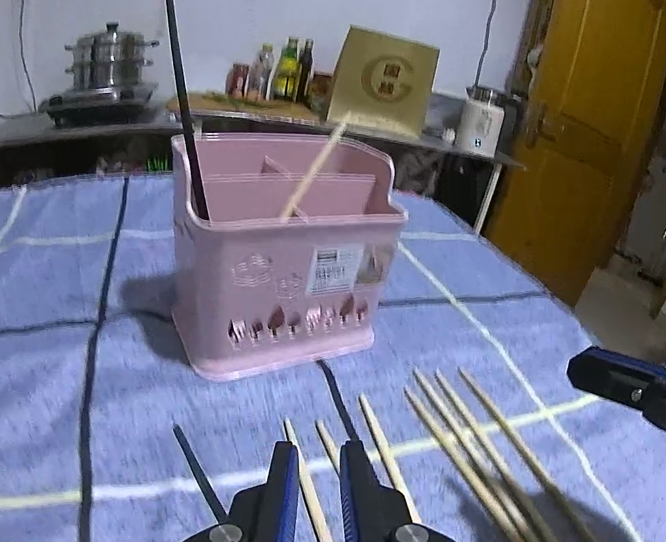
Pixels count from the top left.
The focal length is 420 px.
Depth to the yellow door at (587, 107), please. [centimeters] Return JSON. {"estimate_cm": 140.7}
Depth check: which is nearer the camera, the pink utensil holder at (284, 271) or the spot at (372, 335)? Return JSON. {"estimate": "pink utensil holder at (284, 271)"}
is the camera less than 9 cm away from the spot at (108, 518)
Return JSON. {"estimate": false}
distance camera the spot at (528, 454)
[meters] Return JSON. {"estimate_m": 0.248}
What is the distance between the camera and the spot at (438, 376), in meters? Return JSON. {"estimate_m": 0.305}
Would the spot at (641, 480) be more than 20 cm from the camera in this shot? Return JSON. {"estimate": true}
